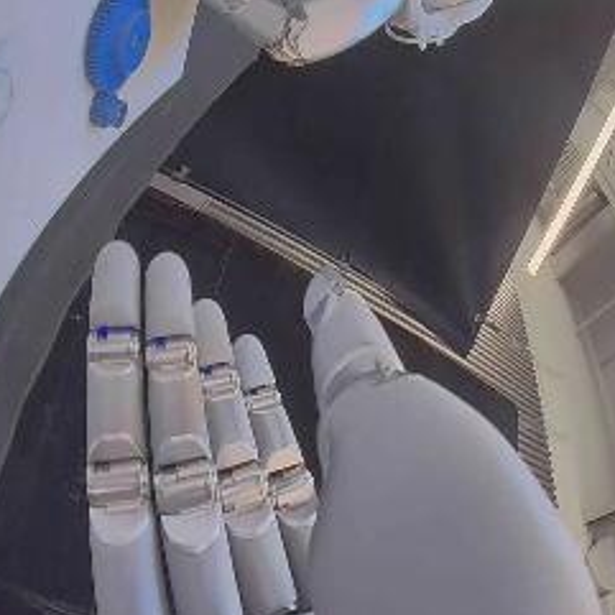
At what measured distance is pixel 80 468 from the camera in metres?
0.578

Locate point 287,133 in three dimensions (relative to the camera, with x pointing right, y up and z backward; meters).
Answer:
(-0.066, 0.402, -0.972)

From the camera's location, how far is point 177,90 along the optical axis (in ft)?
1.167

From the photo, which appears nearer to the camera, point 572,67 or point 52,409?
point 52,409

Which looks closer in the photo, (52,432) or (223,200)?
(52,432)

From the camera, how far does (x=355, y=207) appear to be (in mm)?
1046

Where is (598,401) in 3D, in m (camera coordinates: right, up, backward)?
(2.329, -0.504, -2.067)

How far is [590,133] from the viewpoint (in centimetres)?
231.2

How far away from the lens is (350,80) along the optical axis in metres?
0.900

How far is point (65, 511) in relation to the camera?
1.758 ft

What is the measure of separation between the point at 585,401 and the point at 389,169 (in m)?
2.183

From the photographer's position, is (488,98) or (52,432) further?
(488,98)

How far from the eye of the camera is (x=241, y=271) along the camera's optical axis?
2.945 ft

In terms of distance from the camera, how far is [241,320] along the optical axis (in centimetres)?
83.8

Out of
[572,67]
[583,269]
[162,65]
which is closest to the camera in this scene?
[162,65]

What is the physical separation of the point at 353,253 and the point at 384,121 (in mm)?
345

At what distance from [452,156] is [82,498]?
1164 millimetres

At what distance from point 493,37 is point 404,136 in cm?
36.2

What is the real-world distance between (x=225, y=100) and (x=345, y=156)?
0.359 metres

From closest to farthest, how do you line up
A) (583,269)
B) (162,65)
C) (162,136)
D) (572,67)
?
1. (162,65)
2. (162,136)
3. (572,67)
4. (583,269)

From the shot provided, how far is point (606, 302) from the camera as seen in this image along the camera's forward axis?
90.03 inches

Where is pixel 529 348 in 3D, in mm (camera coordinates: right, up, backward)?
(1302, -148, -1746)

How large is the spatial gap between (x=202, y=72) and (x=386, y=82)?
647 mm
